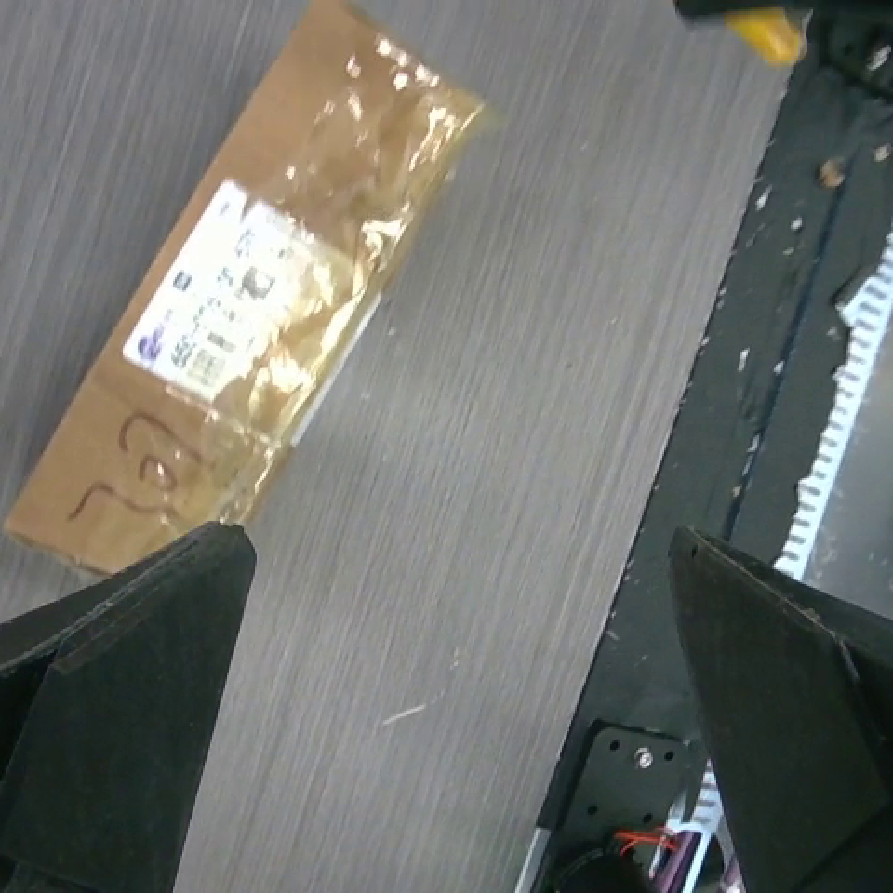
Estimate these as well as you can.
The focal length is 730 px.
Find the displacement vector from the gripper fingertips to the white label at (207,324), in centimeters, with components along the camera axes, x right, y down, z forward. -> (-9.4, -6.4, 11.8)
